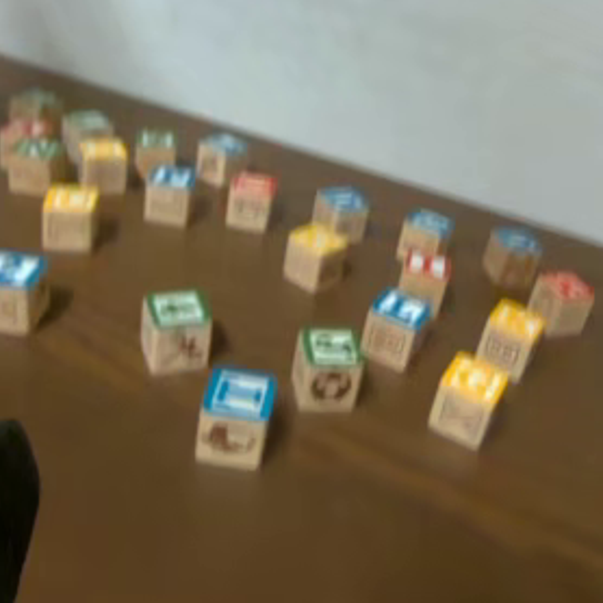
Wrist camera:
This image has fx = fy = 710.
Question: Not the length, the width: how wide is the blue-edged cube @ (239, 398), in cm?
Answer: About 3 centimetres, judging by the image.

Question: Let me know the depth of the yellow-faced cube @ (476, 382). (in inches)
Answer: 14 inches or so.

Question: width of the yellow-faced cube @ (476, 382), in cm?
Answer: Around 3 centimetres across.

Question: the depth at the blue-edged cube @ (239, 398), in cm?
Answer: Looks like 32 centimetres.

